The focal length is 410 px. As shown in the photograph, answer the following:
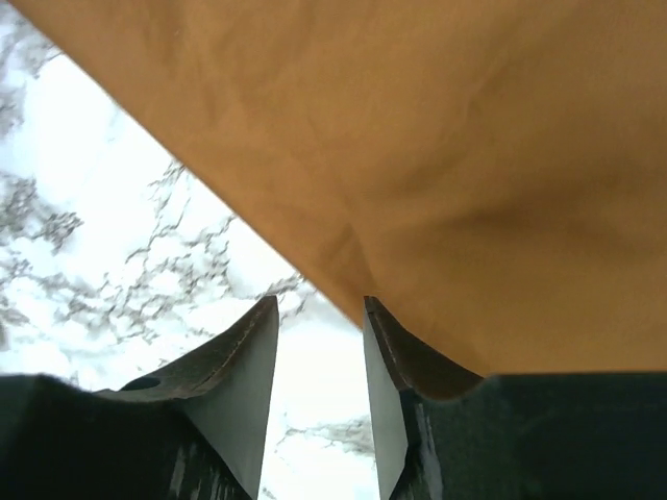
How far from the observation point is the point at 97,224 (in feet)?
0.983

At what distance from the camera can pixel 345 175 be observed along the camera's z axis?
0.187 meters

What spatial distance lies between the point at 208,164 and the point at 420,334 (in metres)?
0.143

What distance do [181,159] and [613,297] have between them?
0.712 ft

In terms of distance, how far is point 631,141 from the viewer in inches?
5.23

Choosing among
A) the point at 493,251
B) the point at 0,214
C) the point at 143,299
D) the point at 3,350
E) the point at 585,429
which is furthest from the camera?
the point at 3,350

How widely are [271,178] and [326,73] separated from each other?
59 millimetres

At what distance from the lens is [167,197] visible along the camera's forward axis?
251mm

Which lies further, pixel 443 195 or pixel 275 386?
pixel 275 386

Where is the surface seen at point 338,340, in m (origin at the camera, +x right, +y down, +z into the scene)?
(0.001, 0.050, 0.231)

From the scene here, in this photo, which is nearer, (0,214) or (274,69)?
(274,69)

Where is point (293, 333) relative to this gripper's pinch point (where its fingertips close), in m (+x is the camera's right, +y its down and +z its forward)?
(-0.020, 0.030, 0.098)

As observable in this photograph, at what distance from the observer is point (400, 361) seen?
8.6 centimetres

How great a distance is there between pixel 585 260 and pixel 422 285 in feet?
0.218

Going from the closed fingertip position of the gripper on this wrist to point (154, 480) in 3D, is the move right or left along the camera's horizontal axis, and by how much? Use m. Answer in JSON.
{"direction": "left", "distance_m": 0.019}

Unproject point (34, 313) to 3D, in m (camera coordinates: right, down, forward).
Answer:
(-0.311, 0.063, 0.416)

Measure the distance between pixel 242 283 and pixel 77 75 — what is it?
0.531 feet

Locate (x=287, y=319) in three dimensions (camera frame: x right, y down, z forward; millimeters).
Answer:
(-29, 40, 244)

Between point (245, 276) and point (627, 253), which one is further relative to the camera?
point (245, 276)

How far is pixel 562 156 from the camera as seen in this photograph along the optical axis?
144 mm

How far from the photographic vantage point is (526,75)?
0.140m

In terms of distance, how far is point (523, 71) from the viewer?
13.9cm

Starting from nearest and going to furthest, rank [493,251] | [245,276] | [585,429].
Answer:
[585,429]
[493,251]
[245,276]

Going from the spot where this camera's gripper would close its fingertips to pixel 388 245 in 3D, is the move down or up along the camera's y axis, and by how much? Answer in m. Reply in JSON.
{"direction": "up", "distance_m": 0.023}

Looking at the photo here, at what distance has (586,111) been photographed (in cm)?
13.6

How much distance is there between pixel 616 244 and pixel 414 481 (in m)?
0.126

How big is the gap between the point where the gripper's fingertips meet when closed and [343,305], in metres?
0.068
